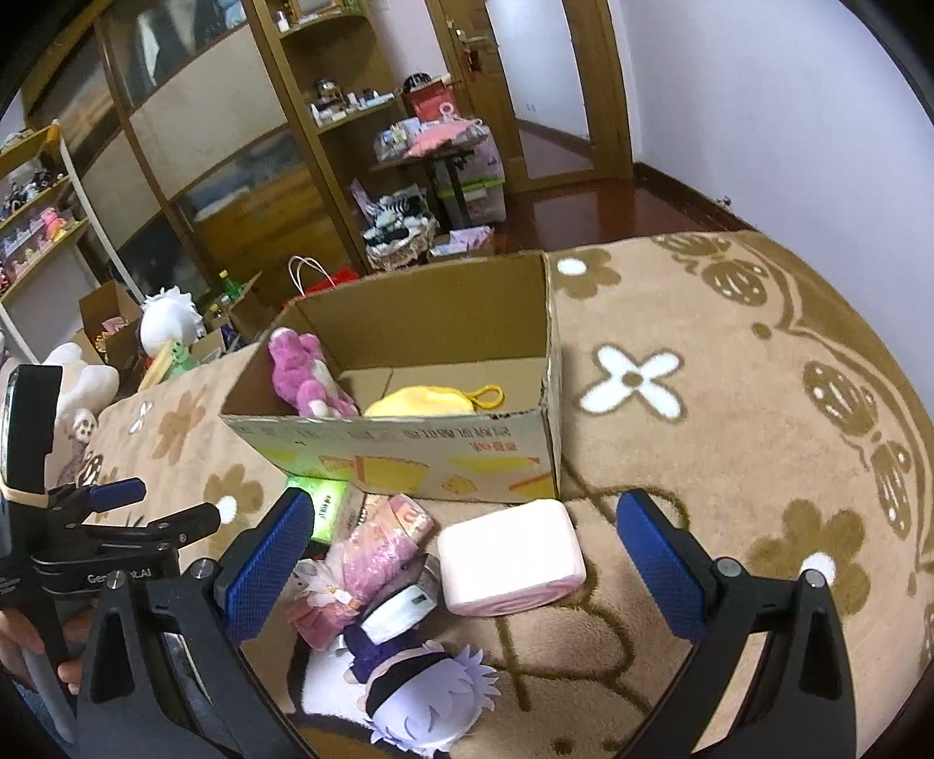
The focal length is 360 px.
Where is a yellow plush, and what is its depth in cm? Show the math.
Pixel: (420, 399)
Endpoints: (374, 402), (504, 398)
Size in the image = sqrt((504 - 374)**2 + (402 - 398)**2) = 130 px
Real size ~ 10.7 cm
Depth = focal length * real size / size in the image = 360 * 10.7 / 130 = 29.6 cm
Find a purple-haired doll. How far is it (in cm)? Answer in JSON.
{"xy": [423, 696], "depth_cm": 13.6}
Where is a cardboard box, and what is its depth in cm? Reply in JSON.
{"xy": [465, 325], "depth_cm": 30.9}
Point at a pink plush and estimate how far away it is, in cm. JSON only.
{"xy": [303, 380], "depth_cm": 27.8}
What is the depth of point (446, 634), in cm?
19.5
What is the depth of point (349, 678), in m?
0.18
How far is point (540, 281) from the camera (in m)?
0.26
